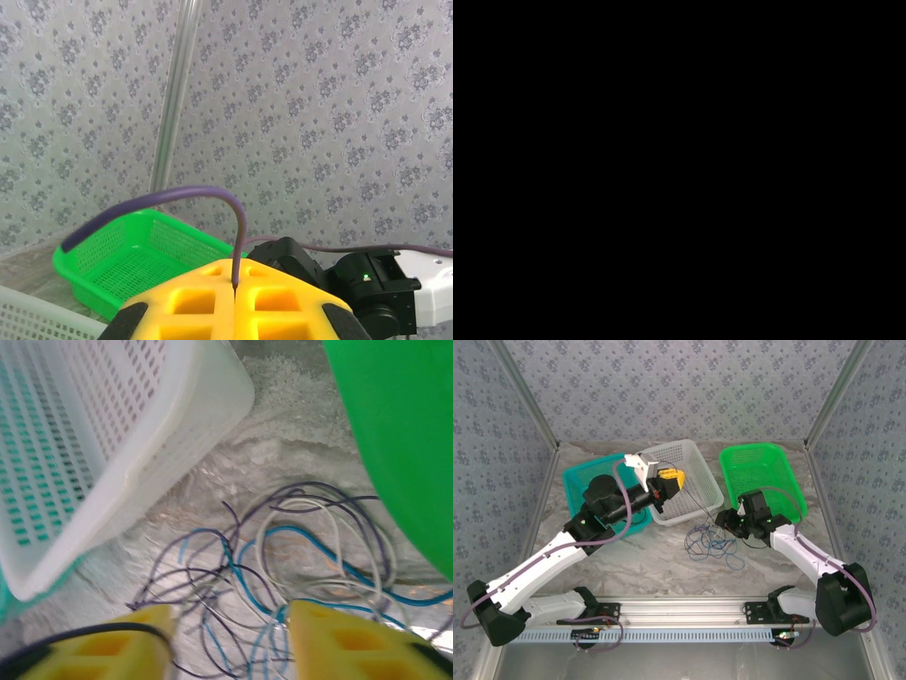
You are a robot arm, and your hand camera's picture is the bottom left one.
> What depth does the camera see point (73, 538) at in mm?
About 138 mm.
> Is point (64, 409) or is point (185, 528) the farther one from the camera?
Point (64, 409) is farther.
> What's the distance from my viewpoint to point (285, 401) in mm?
The depth is 172 mm.
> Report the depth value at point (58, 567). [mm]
The camera is 160 mm from point (58, 567).
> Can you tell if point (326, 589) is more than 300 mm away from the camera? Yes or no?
No.
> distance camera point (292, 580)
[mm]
Estimated at 184 mm.
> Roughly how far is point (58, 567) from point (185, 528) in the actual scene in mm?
I'd say 104 mm.
